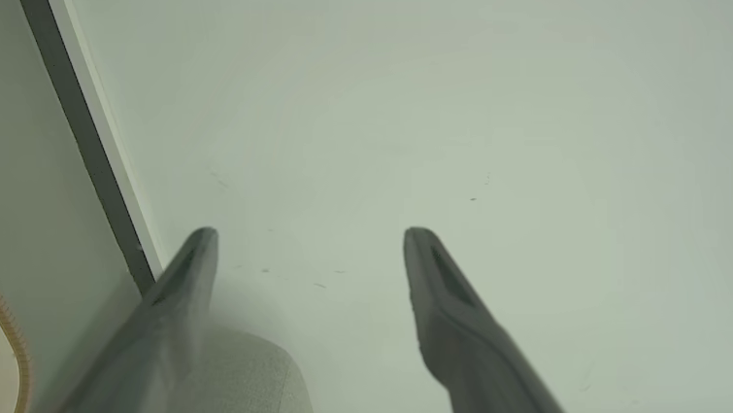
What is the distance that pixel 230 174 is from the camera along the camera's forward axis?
68.5cm

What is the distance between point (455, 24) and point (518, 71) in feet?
0.336

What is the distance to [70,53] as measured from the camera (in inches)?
22.96

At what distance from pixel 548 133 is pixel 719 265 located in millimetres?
366

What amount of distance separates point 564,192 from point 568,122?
10.7 centimetres

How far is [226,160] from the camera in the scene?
26.50 inches

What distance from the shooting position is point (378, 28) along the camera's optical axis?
59.1 cm

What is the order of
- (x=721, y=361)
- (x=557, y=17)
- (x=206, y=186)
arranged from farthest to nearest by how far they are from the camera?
1. (x=721, y=361)
2. (x=206, y=186)
3. (x=557, y=17)

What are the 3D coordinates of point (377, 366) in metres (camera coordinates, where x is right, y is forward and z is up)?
(0.022, 0.901, -0.309)

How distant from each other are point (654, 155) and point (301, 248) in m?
0.518

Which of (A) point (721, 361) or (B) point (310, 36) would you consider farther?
(A) point (721, 361)

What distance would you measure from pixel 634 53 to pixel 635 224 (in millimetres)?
256

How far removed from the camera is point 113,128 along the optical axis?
2.107ft

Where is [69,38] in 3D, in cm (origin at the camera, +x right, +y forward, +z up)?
(-38.7, 57.4, 22.3)

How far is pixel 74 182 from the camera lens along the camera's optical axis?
0.685m

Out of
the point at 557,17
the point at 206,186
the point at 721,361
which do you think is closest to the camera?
the point at 557,17

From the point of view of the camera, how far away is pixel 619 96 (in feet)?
2.097

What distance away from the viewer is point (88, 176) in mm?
713

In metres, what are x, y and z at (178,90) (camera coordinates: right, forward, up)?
(-0.255, 0.618, 0.159)

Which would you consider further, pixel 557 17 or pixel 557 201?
pixel 557 201

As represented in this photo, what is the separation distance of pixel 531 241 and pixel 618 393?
41.1 centimetres

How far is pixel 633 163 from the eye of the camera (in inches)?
27.01

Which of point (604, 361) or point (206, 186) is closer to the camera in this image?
point (206, 186)
